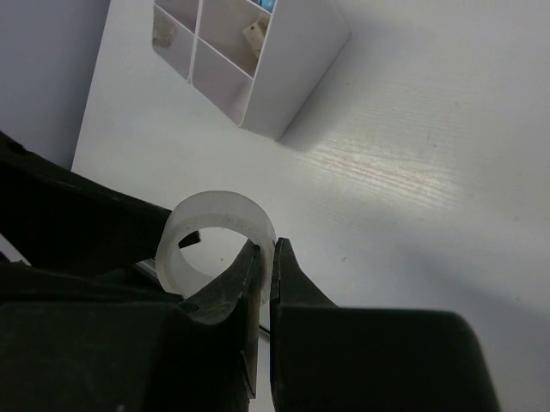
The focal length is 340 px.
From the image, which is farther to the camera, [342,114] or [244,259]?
[342,114]

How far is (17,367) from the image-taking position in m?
0.030

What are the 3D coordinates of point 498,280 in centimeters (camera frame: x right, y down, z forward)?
(17.4, 6.2, 26.8)

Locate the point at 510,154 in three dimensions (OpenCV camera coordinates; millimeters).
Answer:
(184, -39, 270)

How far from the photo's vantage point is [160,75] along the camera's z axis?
0.505 metres

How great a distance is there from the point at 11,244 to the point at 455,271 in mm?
302

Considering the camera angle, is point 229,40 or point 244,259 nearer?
point 244,259

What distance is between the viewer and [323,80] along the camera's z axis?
14.24 inches

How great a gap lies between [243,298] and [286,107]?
0.969 feet

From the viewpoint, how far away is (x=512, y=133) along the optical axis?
27.0 centimetres

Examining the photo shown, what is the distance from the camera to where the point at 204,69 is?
36.2cm

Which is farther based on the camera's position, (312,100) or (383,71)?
(312,100)

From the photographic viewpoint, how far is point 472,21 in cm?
29.0

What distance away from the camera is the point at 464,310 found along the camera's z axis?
0.918 feet

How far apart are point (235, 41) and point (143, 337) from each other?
0.384 m

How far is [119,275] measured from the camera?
1.593 ft

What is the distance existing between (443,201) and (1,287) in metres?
0.298

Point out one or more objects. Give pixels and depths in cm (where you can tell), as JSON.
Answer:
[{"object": "whitish four-compartment box", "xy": [284, 69], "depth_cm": 30.9}, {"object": "tan eraser block", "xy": [251, 39], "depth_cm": 36.1}, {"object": "clear tape ring", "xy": [219, 222]}]
